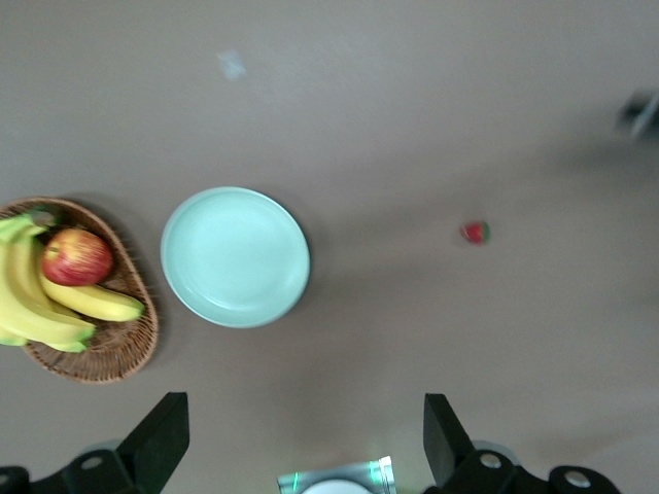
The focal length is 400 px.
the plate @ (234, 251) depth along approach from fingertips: 40 cm.
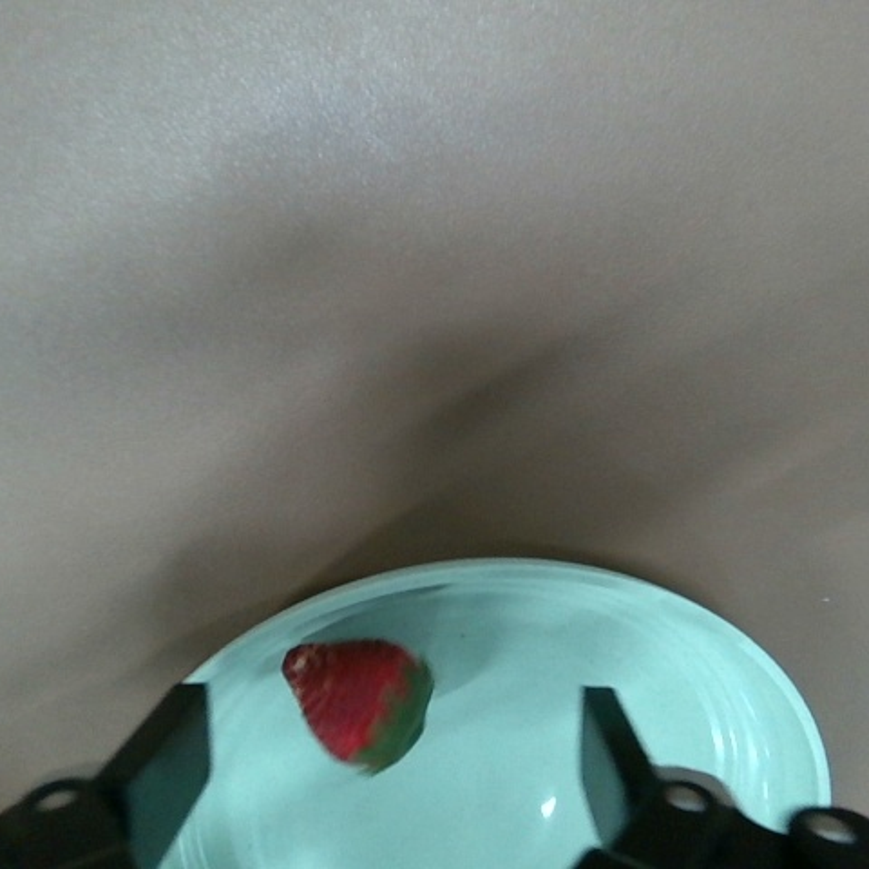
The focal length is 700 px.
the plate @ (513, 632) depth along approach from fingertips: 2 cm.
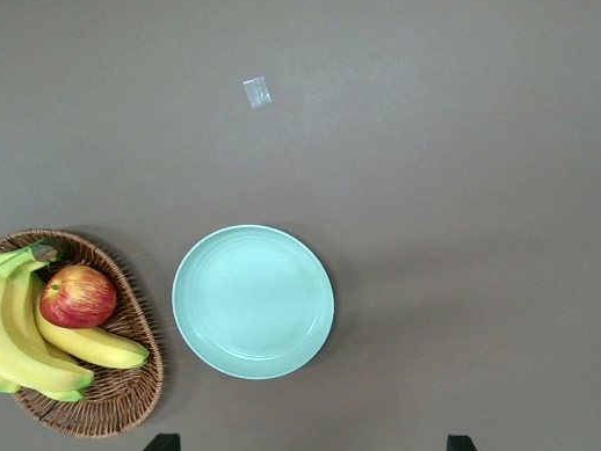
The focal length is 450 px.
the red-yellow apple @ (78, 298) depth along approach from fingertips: 34 cm.
